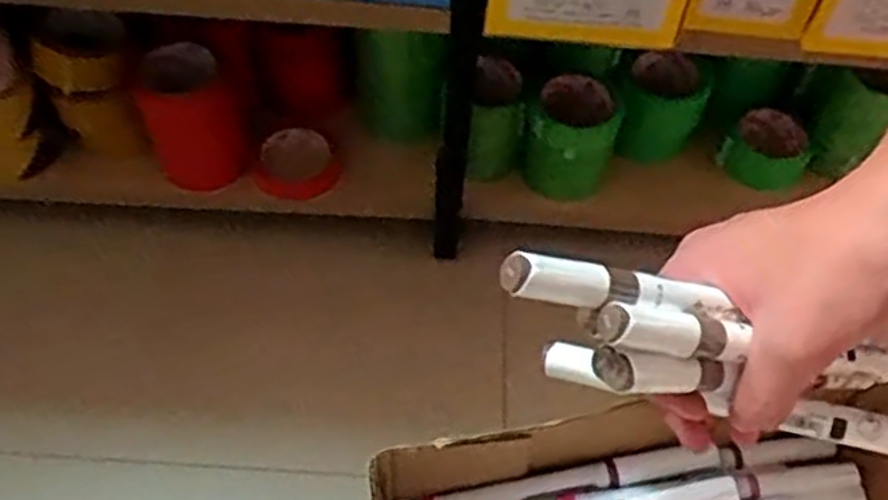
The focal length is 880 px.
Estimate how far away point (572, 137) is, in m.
0.924
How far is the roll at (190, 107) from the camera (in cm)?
92.5
